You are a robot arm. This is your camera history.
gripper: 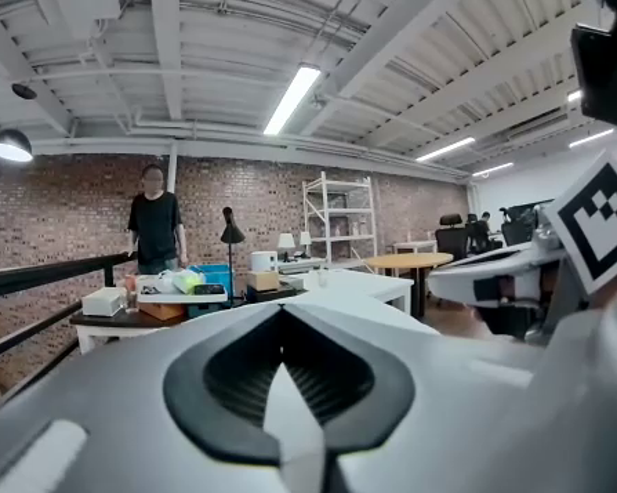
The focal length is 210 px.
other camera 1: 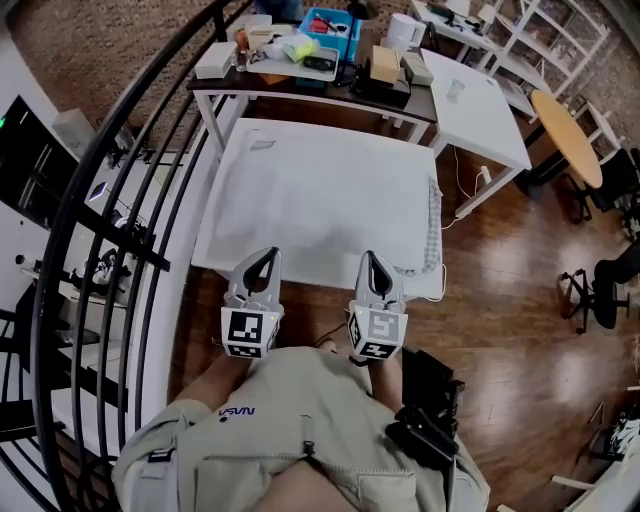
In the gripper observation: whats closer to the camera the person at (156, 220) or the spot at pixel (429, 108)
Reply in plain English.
For the person at (156, 220) versus the spot at pixel (429, 108), closer to the camera is the person at (156, 220).
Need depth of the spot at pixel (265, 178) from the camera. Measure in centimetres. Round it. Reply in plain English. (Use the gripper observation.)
The camera depth at the spot at pixel (265, 178) is 323 centimetres.
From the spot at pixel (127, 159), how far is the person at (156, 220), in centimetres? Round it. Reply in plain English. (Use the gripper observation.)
The spot at pixel (127, 159) and the person at (156, 220) are 182 centimetres apart.
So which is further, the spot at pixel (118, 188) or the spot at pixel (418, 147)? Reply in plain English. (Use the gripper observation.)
Ranking the spot at pixel (118, 188) and the spot at pixel (418, 147) by depth, the farther comes out as the spot at pixel (418, 147).
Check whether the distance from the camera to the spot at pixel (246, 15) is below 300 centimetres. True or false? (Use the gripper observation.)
True.
